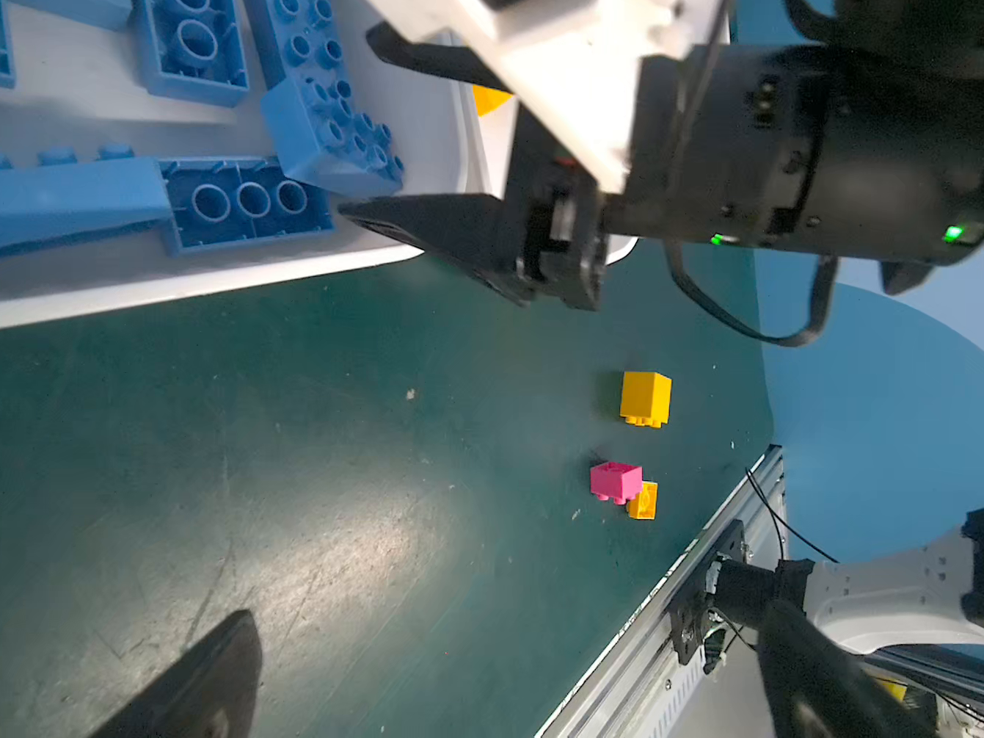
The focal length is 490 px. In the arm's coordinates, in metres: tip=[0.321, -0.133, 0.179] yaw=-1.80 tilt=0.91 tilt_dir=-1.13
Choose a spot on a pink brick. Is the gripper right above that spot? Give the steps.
Pink brick: pixel (616, 482)
Where the gripper would land: (219, 474)
Offset right in the image ≈ 0.278 m
Offset up in the image ≈ -0.047 m
Image right, in the arm's axes = (cos(yaw), sin(yaw)) = (cos(-1.80), sin(-1.80)) = (-0.227, -0.974)
Image up, in the arm's axes = (-sin(yaw), cos(yaw)) = (0.974, -0.227)
Move = offset right × image right + offset up × image up = 0.278 × (-0.227, -0.974) + (-0.047) × (0.974, -0.227) = (-0.109, -0.260) m
Goal = tip + move = (0.321, -0.133) + (-0.109, -0.260) = (0.212, -0.393) m
Distance to move = √((-0.109)² + (-0.260)²) = 0.282 m
Lined up (within 0.02 m)? 0.282 ≥ 0.02, so no
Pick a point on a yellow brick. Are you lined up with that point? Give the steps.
Yellow brick: pixel (645, 397)
Where the gripper would land: (219, 474)
Offset right in the image ≈ 0.327 m
Offset up in the image ≈ 0.013 m
Image right, in the arm's axes = (cos(yaw), sin(yaw)) = (cos(-1.80), sin(-1.80)) = (-0.227, -0.974)
Image up, in the arm's axes = (-sin(yaw), cos(yaw)) = (0.974, -0.227)
Move = offset right × image right + offset up × image up = 0.327 × (-0.227, -0.974) + 0.013 × (0.974, -0.227) = (-0.062, -0.321) m
Goal = tip + move = (0.321, -0.133) + (-0.062, -0.321) = (0.259, -0.454) m
Distance to move = √((-0.062)² + (-0.321)²) = 0.327 m
Lined up (within 0.02 m)? 0.327 ≥ 0.02, so no
